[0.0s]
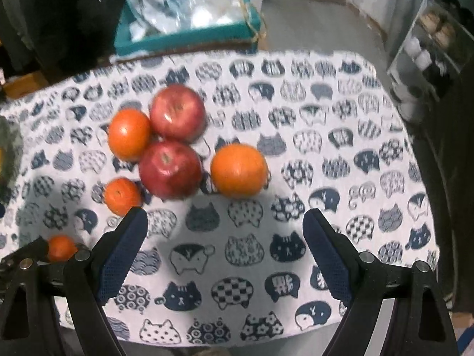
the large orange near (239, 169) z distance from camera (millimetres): 224
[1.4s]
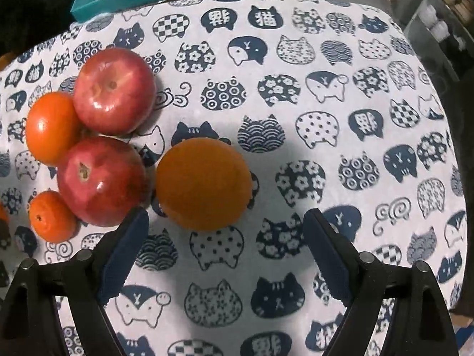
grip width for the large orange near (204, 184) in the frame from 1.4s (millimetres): 62
